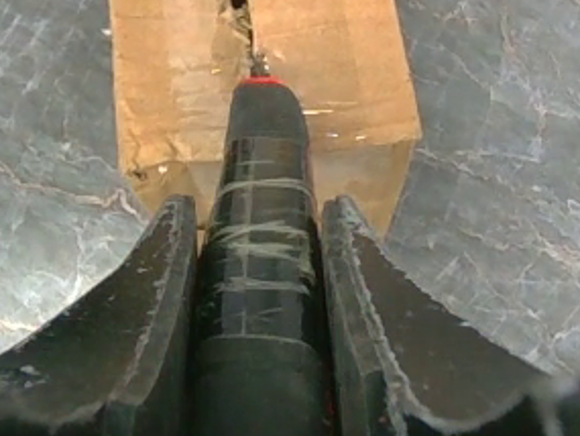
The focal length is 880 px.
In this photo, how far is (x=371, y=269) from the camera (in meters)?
0.110

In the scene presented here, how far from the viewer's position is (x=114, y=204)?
15.28 inches

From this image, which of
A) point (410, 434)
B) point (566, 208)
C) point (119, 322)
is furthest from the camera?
point (566, 208)

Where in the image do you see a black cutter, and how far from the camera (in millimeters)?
(261, 131), 167 millimeters

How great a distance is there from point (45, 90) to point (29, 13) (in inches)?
1.65

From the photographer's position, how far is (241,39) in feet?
0.756

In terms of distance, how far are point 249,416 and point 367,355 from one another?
0.088ft

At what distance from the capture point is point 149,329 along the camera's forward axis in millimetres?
92

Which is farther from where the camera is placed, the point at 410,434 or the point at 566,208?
the point at 566,208

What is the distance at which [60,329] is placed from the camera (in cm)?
9.3

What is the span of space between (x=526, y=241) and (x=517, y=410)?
349 millimetres

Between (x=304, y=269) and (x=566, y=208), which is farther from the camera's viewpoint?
(x=566, y=208)

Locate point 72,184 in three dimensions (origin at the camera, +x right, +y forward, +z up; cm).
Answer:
(-9.7, 39.0, 1.6)

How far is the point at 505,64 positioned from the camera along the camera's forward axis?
0.399m

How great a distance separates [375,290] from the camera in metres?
0.103

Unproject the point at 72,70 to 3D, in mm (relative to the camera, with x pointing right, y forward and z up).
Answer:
(-102, 404, 69)

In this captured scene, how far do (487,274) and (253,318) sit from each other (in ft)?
0.888

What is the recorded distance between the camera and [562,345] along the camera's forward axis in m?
0.369
